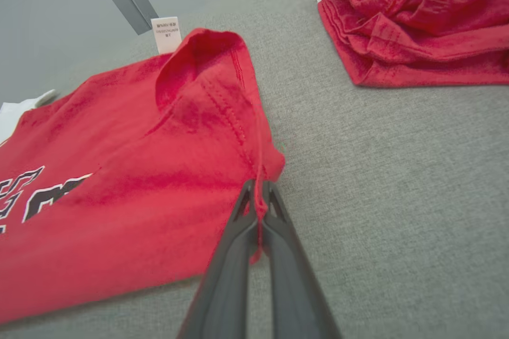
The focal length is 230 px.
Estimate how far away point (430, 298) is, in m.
0.11
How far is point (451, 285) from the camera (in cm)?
10.9
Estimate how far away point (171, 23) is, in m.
0.22
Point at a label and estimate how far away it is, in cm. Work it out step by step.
Location: (165, 33)
Edge pixels: (155, 37), (179, 31)
Span in pixels = √((179 − 155)² + (37 − 31)²) = 25 px
Actual span ≈ 2.4 cm
Distance = focal length × actual span / span in pixels = 230 × 2.4 / 25 = 22.1 cm
